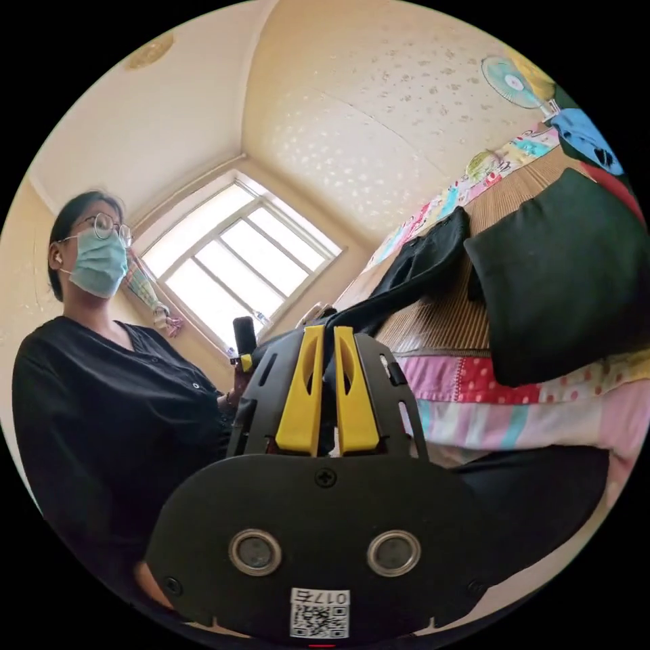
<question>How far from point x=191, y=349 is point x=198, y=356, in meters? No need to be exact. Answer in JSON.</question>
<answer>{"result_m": 0.12}</answer>
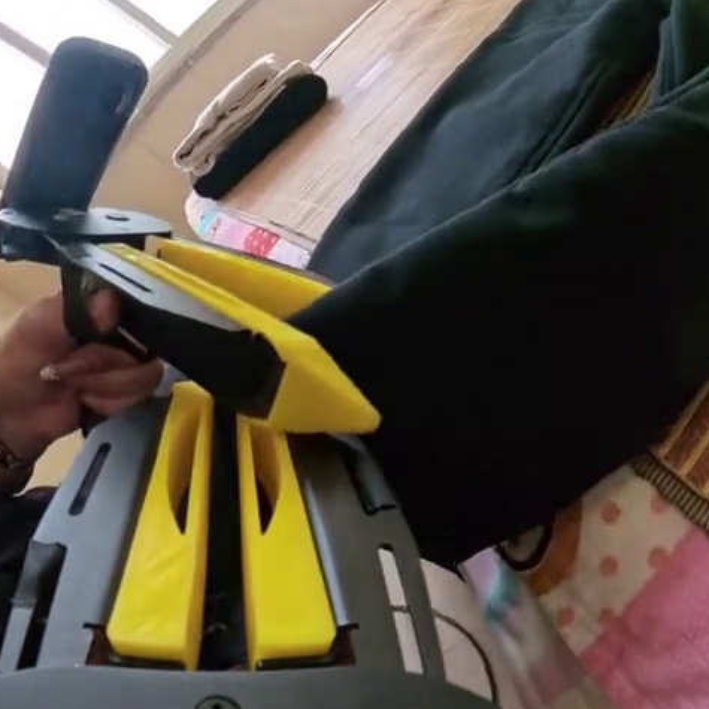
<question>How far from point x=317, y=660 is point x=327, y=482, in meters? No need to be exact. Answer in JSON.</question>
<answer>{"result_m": 0.04}</answer>
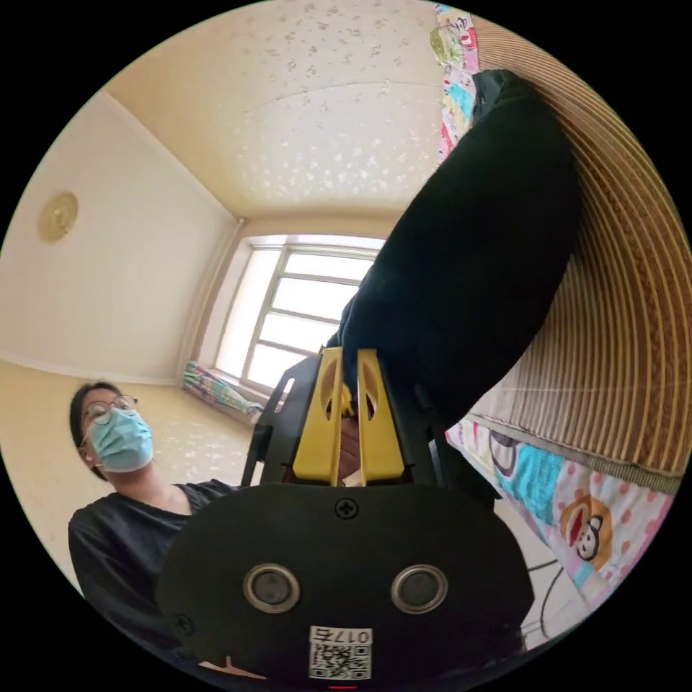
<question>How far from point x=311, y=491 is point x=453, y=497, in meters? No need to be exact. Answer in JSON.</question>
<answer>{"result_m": 0.04}</answer>
